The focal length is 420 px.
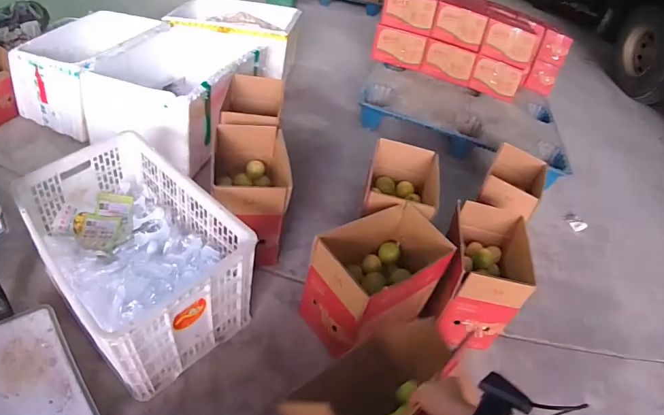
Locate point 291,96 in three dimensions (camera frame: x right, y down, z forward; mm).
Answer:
(-186, -512, 1893)

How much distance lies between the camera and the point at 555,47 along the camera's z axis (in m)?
1.985

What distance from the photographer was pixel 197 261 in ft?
2.754

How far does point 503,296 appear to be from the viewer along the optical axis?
0.864 meters

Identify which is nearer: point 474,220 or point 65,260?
point 65,260

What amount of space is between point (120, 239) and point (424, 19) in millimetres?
1615

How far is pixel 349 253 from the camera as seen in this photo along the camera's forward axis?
915mm

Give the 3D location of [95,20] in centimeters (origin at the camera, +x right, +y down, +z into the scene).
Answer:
(-101.5, -77.5, 144.8)

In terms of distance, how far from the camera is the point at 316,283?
900 mm

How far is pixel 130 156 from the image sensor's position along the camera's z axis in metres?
0.964

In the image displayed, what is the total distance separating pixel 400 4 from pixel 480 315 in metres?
1.484

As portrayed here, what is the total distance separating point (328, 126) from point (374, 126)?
188mm

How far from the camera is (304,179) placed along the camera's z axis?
142.1 centimetres

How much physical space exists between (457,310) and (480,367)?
0.242 meters

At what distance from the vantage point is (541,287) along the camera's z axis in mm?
1154

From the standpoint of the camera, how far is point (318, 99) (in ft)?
6.186

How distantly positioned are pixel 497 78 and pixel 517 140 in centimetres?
37.0

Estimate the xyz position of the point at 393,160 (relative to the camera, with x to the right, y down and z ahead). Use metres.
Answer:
(0.174, -0.134, 1.182)

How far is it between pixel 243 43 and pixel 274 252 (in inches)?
37.77
